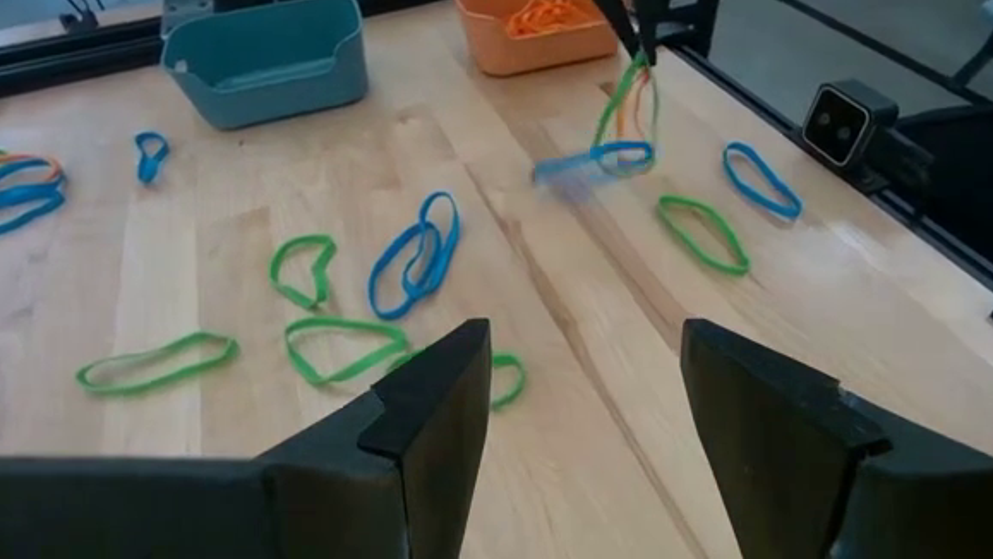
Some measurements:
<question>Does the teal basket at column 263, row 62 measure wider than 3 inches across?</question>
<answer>Yep</answer>
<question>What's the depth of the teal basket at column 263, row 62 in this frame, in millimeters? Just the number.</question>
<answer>508</answer>
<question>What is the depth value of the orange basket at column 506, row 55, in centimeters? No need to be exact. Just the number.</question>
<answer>48</answer>
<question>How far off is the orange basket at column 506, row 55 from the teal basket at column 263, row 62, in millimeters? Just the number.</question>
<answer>228</answer>
